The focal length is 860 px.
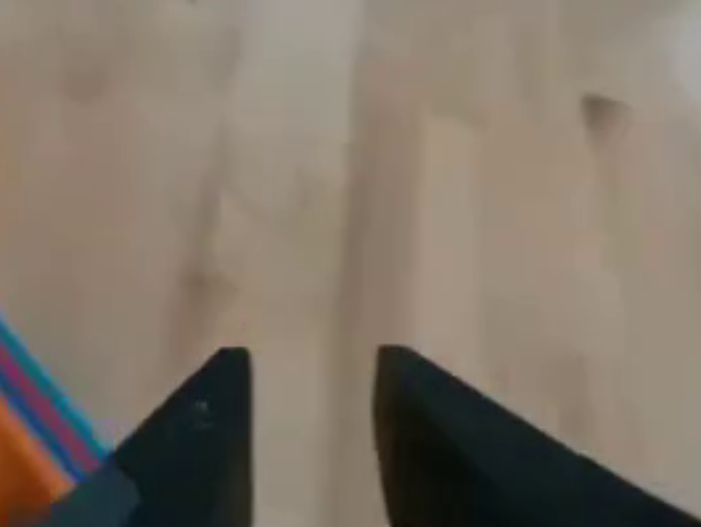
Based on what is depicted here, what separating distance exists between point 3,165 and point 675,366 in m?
0.229

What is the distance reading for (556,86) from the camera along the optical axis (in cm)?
36.7

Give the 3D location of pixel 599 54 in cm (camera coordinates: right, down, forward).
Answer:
(10.6, -9.1, 38.8)

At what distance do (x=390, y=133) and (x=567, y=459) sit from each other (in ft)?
0.853

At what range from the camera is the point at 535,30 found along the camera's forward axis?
0.390 meters

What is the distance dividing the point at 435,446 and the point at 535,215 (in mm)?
245

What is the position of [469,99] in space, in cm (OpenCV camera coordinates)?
(4.6, -6.6, 35.1)

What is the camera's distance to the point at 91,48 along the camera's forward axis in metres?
0.328

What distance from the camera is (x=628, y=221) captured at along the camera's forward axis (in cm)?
32.3

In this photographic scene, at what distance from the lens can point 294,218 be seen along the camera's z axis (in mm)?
292

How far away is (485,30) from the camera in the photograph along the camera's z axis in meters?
0.383

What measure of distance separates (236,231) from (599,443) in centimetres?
12.8

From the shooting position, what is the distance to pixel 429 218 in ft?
1.000

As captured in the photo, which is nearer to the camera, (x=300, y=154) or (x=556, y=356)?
(x=556, y=356)

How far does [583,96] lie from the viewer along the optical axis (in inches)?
14.41

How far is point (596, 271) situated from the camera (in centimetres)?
30.5

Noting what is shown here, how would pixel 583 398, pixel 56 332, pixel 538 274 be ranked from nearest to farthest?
pixel 56 332, pixel 583 398, pixel 538 274

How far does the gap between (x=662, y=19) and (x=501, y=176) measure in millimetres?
148

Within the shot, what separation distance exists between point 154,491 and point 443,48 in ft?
1.066

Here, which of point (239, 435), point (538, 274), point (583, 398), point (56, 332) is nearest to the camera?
point (239, 435)

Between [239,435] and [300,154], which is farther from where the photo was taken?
[300,154]

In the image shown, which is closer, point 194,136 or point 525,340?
point 525,340

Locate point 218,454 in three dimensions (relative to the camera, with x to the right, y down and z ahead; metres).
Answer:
(-0.012, 0.017, 0.075)
